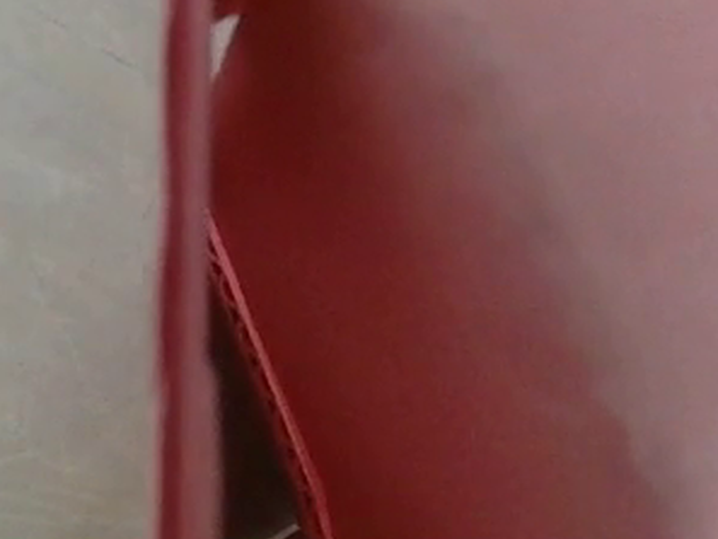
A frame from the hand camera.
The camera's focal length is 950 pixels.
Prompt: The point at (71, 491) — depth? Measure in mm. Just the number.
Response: 119

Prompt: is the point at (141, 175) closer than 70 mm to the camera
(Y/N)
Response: N.

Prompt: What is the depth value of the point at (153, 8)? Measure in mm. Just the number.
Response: 128

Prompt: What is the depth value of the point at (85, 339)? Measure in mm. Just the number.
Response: 122

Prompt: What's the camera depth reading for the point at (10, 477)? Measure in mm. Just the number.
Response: 118

